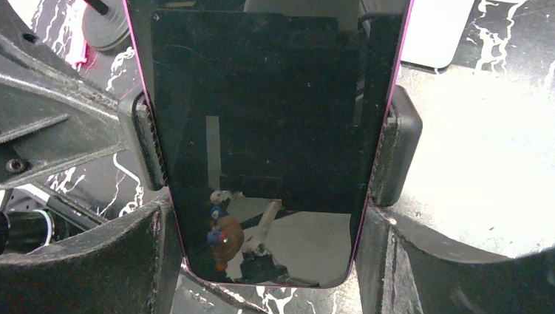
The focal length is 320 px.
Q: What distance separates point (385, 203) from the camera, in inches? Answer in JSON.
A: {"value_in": 4.2}
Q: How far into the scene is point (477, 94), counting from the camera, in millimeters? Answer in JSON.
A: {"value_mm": 285}
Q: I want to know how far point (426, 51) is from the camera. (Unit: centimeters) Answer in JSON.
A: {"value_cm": 30.3}
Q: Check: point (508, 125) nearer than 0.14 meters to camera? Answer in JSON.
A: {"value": false}
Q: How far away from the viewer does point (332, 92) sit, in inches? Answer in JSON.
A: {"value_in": 3.4}
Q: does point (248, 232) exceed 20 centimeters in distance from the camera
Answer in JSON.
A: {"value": false}
